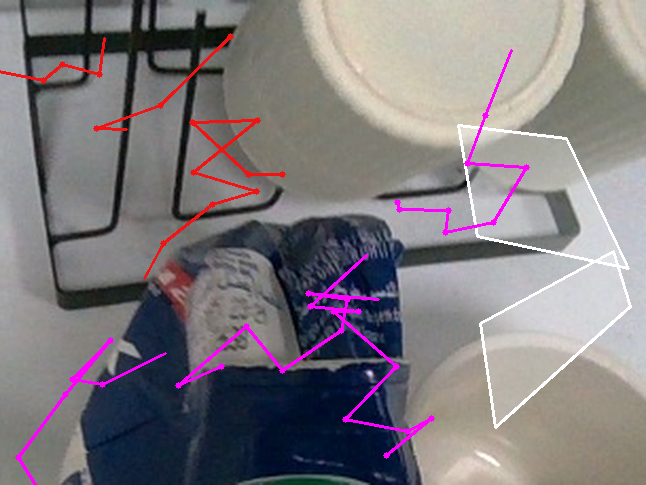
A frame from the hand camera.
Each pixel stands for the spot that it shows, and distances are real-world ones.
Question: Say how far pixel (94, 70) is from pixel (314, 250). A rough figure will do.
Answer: approx 28 cm

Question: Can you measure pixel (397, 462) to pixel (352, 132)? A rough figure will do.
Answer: Close to 13 cm.

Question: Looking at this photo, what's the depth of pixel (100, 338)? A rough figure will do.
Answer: Maybe 31 cm.

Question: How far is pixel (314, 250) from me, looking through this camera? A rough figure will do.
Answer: Somewhere near 12 cm.

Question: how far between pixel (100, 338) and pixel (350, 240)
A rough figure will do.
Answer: The distance is about 22 cm.

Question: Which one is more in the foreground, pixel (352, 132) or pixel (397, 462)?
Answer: Pretty sure it's pixel (397, 462).

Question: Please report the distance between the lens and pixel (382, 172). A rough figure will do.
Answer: Roughly 24 cm.

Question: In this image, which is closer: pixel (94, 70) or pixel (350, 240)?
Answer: I'd say pixel (350, 240).

